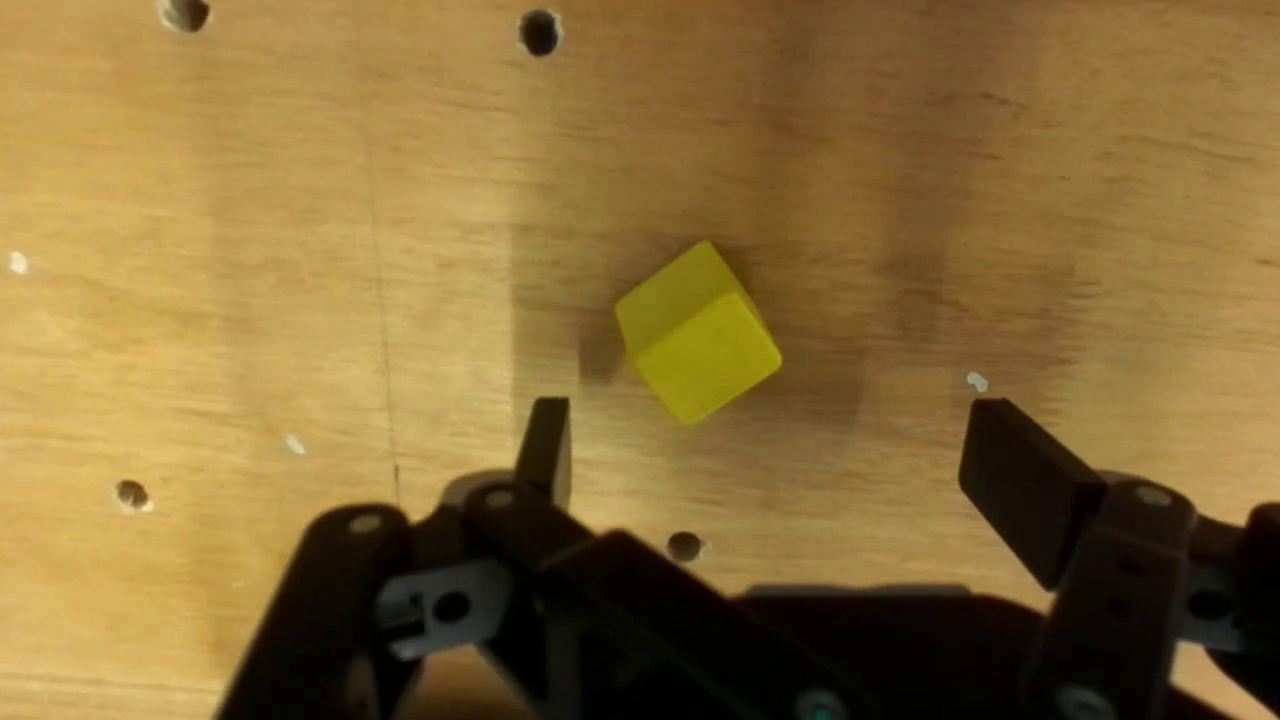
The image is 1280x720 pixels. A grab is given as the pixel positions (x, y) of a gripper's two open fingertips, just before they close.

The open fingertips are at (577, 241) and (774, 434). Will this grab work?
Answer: Yes

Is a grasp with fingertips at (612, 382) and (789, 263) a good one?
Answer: Yes

